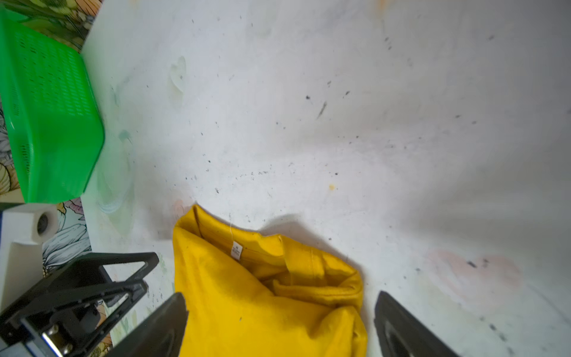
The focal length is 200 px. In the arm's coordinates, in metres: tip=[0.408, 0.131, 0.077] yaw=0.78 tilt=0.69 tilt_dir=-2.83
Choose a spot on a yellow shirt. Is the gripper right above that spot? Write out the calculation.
Yellow shirt: pixel (278, 303)
Spot straight below the gripper: (332, 247)
Offset right in the picture ~ -0.027 m
Offset up in the picture ~ -0.036 m
Picture right, in the arm's axes = (cos(yaw), sin(yaw)) = (cos(0.78), sin(0.78)) = (0.711, 0.703)
Picture up, in the arm's axes = (-sin(yaw), cos(yaw)) = (-0.703, 0.711)
Move = offset right * picture right + offset up * picture up = -0.027 * (0.711, 0.703) + (-0.036) * (-0.703, 0.711) = (0.006, -0.045) m
Target = tip + move = (0.408, 0.131) + (0.006, -0.045) = (0.414, 0.086) m
Length of the move = sqrt(0.006**2 + (-0.045)**2) = 0.045 m
Lined up (within 0.02 m)? 0.045 >= 0.02, so no
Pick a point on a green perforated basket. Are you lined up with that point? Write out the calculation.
Green perforated basket: pixel (54, 127)
Spot straight below the gripper: (332, 247)
Offset right in the picture ~ -0.435 m
Offset up in the picture ~ 0.104 m
Picture right, in the arm's axes = (cos(yaw), sin(yaw)) = (cos(0.78), sin(0.78)) = (0.711, 0.703)
Picture up, in the arm's axes = (-sin(yaw), cos(yaw)) = (-0.703, 0.711)
Move = offset right * picture right + offset up * picture up = -0.435 * (0.711, 0.703) + 0.104 * (-0.703, 0.711) = (-0.382, -0.232) m
Target = tip + move = (0.408, 0.131) + (-0.382, -0.232) = (0.026, -0.101) m
Length of the move = sqrt((-0.382)**2 + (-0.232)**2) = 0.447 m
Lined up (within 0.02 m)? 0.447 >= 0.02, so no
